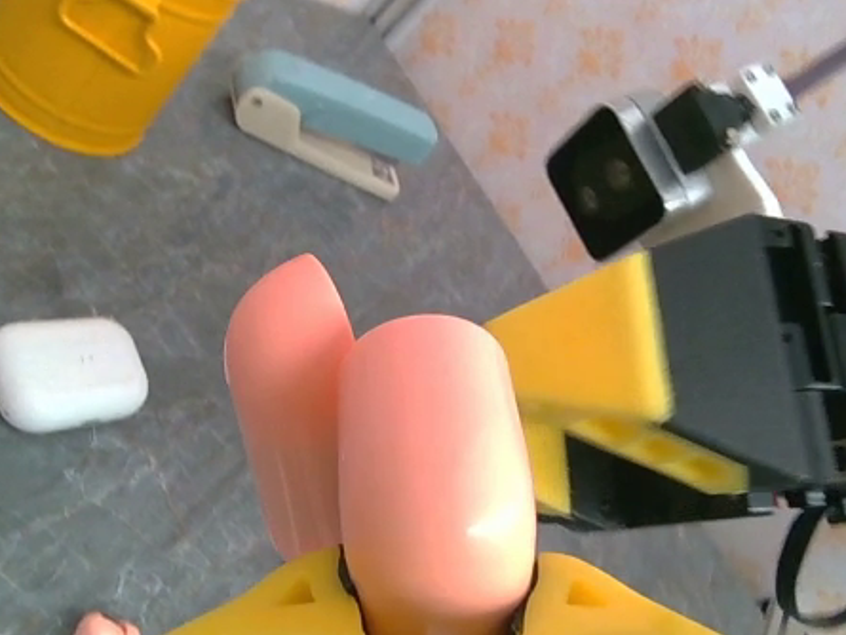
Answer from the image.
A person stands in front of the camera, facing it. Which of their hands, right or left, is nearer to the yellow cup? Return JSON.
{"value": "right"}
Scanning the photo from left to right, which object comes up first: the yellow cup or the stapler? Return JSON.
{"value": "the yellow cup"}
Moving straight at a fixed speed, which of the yellow cup or the stapler would take the camera more seconds to touch? Return JSON.
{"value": "the stapler"}
